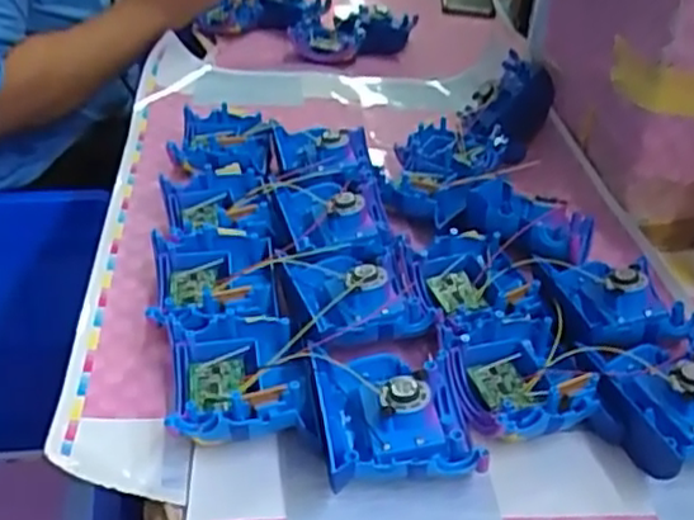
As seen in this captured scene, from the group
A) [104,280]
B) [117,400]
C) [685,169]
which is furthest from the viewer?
[685,169]

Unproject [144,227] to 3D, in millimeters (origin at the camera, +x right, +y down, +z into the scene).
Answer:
(-152, -24, 593)

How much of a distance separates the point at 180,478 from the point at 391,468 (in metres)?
0.111

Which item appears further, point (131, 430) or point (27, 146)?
point (27, 146)

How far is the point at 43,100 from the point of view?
78.2cm

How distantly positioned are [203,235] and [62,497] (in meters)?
0.607

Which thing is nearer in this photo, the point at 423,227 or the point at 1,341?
the point at 423,227

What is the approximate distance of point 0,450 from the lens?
0.949 m

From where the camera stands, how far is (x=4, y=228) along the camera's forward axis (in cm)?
81.2

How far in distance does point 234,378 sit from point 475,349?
0.144m

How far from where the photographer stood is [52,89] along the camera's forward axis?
0.797 meters

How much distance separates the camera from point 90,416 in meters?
0.442

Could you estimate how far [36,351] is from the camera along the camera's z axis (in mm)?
905

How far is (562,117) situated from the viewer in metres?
0.688

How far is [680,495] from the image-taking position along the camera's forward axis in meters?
0.423

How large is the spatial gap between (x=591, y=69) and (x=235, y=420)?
436 millimetres

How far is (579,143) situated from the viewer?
67.7 centimetres

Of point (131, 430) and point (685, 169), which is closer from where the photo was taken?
point (131, 430)

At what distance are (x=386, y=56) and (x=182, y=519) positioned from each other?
0.738 metres

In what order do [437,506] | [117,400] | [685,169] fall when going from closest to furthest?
[437,506]
[117,400]
[685,169]

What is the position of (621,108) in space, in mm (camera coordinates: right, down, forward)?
(209, -116, 602)

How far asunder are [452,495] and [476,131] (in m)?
0.396

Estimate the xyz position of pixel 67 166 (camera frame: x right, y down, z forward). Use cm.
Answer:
(-33.0, -11.0, 93.5)
